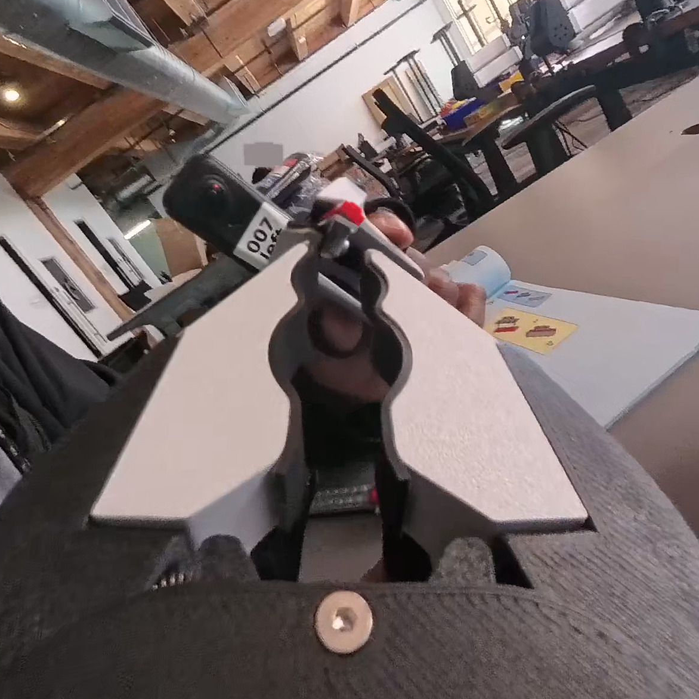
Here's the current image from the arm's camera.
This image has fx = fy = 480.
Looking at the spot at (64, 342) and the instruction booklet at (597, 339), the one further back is the spot at (64, 342).
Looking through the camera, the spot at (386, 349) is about 10.6 cm away.
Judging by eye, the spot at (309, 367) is 28.1 cm from the camera.
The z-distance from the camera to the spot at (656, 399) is 23.7 cm.
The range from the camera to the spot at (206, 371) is 8.8 cm.
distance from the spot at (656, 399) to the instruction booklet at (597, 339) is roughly 6.6 cm
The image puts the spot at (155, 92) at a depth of 419.8 cm.
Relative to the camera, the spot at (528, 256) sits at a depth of 45.5 cm.
